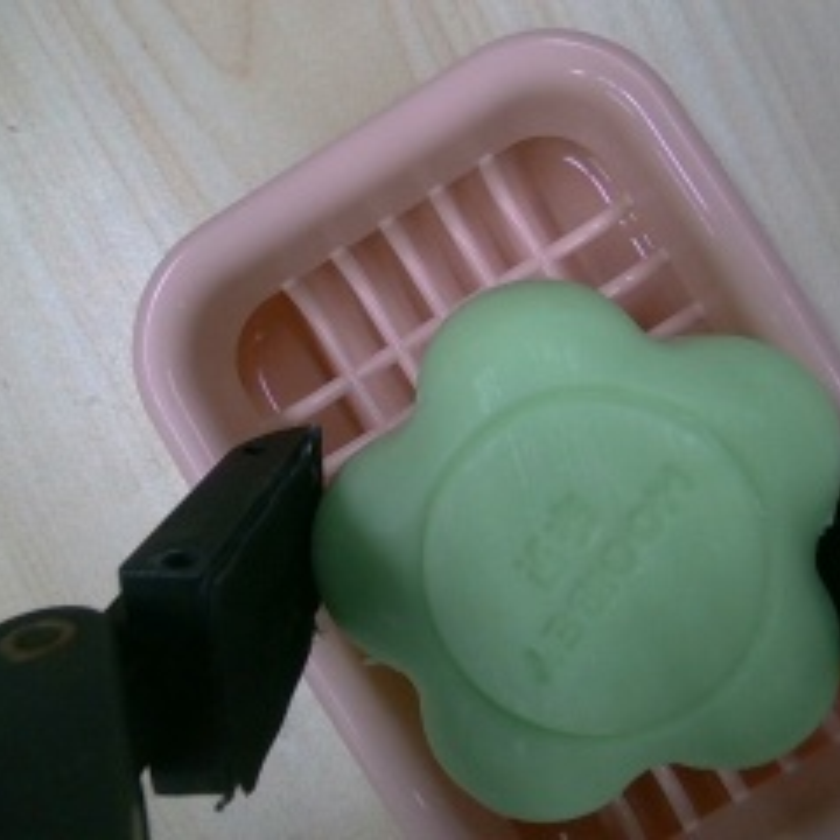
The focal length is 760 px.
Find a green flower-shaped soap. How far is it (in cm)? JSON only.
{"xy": [593, 561], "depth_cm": 8.2}
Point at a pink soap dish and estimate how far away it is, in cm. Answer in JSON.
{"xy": [278, 278], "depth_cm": 11.0}
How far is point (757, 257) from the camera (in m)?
0.099
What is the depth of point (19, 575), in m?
0.140
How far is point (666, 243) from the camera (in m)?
0.106
